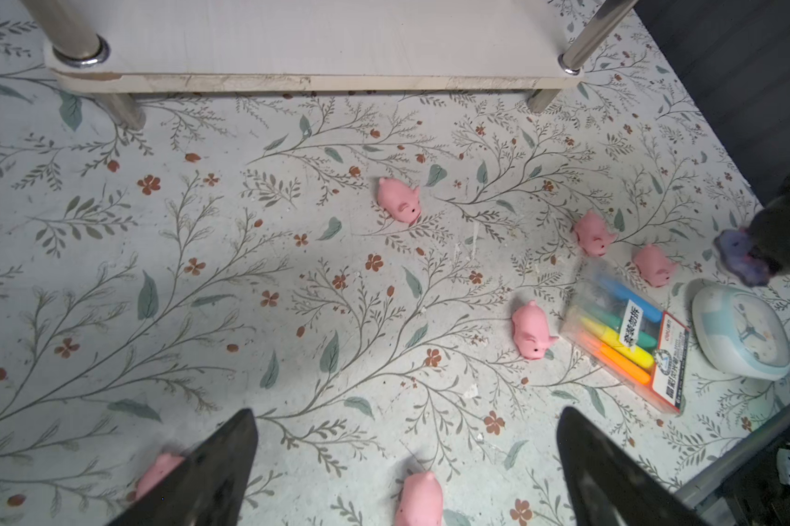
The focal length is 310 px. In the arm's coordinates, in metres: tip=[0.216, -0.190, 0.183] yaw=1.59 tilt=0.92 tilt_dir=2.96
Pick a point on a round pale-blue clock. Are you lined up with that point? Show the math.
Round pale-blue clock: at (742, 332)
Spot straight below the gripper: (346, 410)
Gap right in the image ≈ 0.421 m
Gap up in the image ≈ 0.067 m
Image right, in the arm's axes = (cos(yaw), sin(yaw)) = (cos(1.59), sin(1.59)) = (-0.019, 1.000)
Image up, in the arm's axes = (-sin(yaw), cos(yaw)) = (-1.000, -0.019)
Move = gap right · image right + gap up · image up = 0.421 · (-0.019, 1.000) + 0.067 · (-1.000, -0.019) = (-0.075, 0.420) m
New position = tip + move = (0.216, -0.190) + (-0.075, 0.420) = (0.141, 0.230) m
Length of the move = √((-0.075)² + 0.420²) = 0.427 m
Lined up (within 0.02 m)? 0.427 ≥ 0.02, so no
